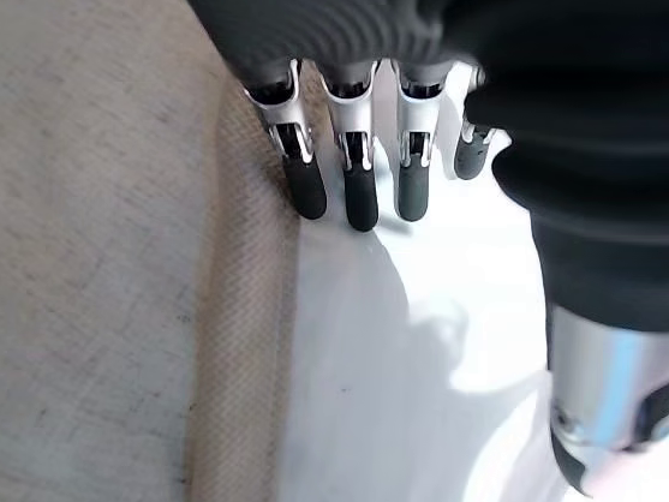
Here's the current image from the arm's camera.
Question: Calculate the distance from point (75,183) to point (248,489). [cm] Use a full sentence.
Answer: The distance of point (75,183) from point (248,489) is about 12.6 centimeters.

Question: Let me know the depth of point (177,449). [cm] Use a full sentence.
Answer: In camera coordinates, point (177,449) has a depth of 12.4 centimeters.

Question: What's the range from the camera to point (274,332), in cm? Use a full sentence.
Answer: Along the camera's viewing axis, point (274,332) is 13.0 centimeters out.

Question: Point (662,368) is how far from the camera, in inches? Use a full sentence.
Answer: Point (662,368) has a depth from the camera of 2.3 inches.

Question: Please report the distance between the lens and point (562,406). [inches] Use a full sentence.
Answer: Along the camera's viewing axis, point (562,406) is 2.9 inches out.

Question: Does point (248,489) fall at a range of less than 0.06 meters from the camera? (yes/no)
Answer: No

